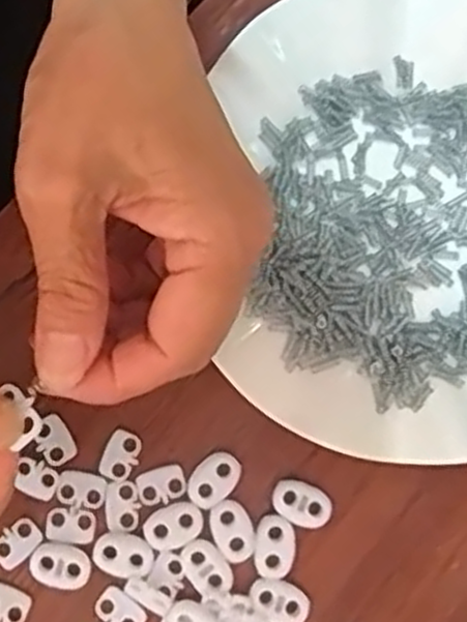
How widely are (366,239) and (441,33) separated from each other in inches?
3.60

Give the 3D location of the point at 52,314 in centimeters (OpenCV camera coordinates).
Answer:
(-5.2, 0.1, 22.5)

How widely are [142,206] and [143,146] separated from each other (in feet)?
0.057

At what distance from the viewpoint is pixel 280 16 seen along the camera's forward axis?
0.316 meters

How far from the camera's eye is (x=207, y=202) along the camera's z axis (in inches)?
8.27

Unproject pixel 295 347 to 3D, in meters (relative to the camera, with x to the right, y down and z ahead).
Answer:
(0.024, 0.013, 0.308)

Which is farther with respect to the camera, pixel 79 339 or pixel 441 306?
pixel 441 306

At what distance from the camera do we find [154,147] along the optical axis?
0.209 meters

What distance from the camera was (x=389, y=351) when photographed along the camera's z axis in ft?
1.029

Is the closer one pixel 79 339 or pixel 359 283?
pixel 79 339

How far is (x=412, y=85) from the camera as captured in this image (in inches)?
12.87

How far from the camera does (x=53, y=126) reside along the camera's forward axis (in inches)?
8.05

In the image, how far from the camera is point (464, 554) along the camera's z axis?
0.320m

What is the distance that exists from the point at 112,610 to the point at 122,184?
172 mm

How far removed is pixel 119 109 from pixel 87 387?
8.0 cm

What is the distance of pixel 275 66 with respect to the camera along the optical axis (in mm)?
318

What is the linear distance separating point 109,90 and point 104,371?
0.262 feet

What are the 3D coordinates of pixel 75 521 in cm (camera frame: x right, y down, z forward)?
(-6.1, 8.0, 30.8)

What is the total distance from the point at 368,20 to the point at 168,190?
0.156 meters

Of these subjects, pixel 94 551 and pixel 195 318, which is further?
pixel 94 551

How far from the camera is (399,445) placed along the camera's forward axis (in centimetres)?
30.0
